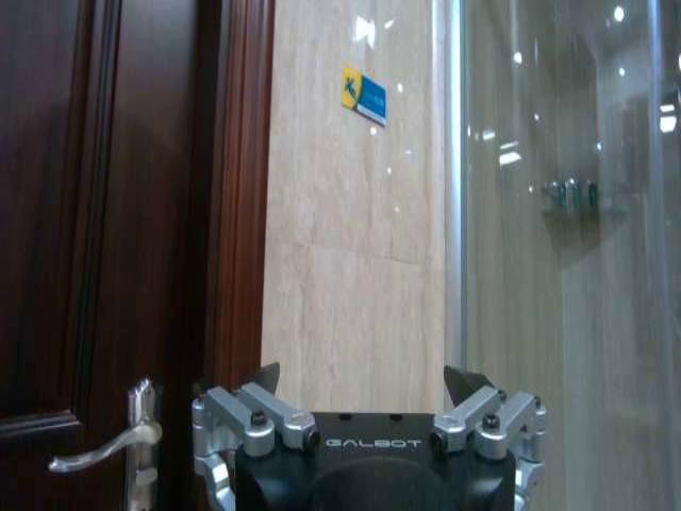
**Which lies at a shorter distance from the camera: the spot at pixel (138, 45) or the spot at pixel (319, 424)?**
the spot at pixel (319, 424)

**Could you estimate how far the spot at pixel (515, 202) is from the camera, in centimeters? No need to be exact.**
approx. 75 centimetres

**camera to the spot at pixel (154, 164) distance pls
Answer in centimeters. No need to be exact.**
approx. 51 centimetres

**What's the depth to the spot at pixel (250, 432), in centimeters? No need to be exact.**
approx. 12 centimetres

